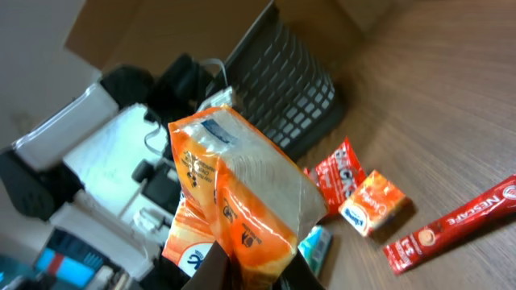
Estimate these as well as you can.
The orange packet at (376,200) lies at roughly 32.6 cm from the camera.
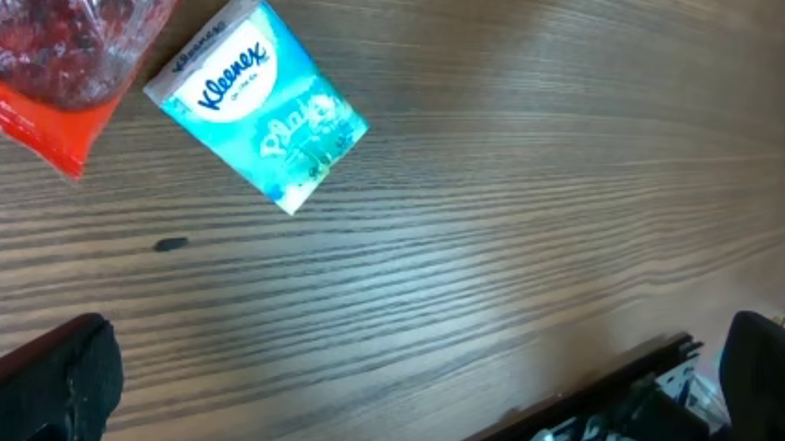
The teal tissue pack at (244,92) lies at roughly 21.1 cm from the camera.
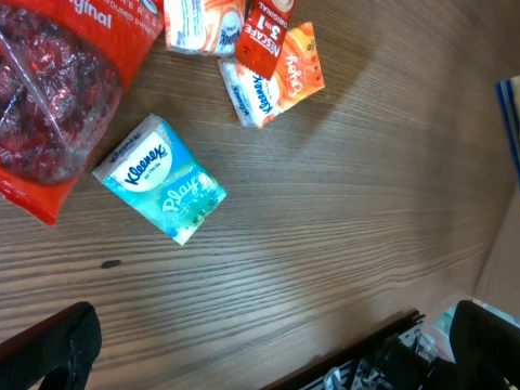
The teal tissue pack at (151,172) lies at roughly 20.8 cm from the camera.
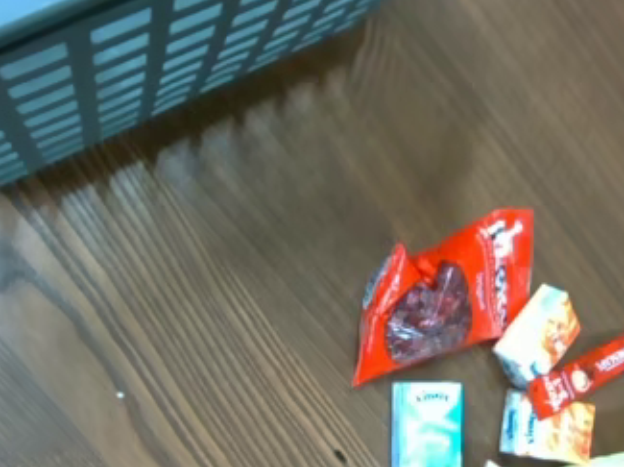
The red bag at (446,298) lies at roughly 45.8 cm from the camera.
